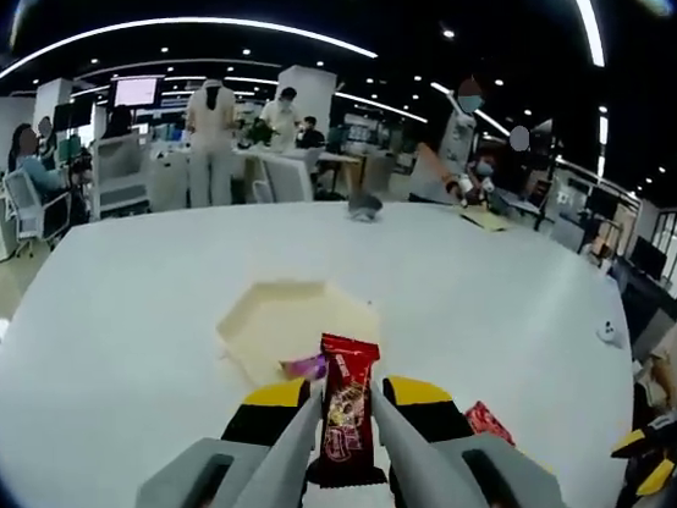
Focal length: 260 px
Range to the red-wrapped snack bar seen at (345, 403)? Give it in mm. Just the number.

110

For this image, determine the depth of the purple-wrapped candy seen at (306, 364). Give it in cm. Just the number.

27.4

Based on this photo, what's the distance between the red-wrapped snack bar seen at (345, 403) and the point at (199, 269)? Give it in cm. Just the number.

43.4

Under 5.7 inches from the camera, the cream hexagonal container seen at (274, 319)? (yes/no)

No

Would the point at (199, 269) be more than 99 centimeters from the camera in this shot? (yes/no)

No

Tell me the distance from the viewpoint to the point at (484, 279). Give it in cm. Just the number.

59.7

